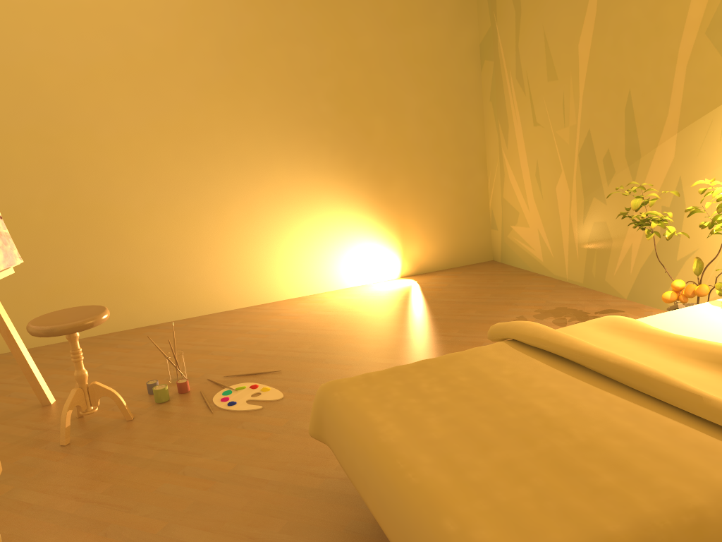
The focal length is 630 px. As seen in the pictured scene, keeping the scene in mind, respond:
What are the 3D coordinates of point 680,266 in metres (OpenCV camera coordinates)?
(1.80, -0.03, 3.53)

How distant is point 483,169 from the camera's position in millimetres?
5296

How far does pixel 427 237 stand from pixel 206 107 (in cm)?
203

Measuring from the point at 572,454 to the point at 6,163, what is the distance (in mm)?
4035

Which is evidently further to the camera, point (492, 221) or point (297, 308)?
point (492, 221)

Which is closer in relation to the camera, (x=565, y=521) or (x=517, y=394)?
(x=565, y=521)

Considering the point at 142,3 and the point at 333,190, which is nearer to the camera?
the point at 142,3

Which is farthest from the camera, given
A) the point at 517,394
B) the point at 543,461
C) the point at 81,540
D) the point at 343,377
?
the point at 343,377

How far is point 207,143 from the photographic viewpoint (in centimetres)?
452

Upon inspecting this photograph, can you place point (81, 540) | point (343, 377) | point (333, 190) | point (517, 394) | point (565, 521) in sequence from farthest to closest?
point (333, 190) > point (343, 377) > point (81, 540) > point (517, 394) > point (565, 521)

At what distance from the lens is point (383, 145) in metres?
4.96

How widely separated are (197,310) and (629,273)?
303cm

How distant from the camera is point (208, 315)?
471 cm

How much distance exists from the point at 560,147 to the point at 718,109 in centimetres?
128

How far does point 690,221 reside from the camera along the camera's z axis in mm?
3407

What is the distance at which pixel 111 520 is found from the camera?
7.15 feet

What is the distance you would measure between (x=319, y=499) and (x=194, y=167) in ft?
9.84

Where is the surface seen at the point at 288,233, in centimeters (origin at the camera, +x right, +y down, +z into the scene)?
(-56, -29, 483)

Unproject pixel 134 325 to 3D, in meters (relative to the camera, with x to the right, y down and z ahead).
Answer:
(-1.65, 0.40, 4.56)

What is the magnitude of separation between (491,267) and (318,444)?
3.04 m

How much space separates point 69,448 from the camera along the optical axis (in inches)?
109

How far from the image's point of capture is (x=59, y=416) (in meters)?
3.12

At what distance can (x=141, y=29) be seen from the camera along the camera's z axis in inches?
167
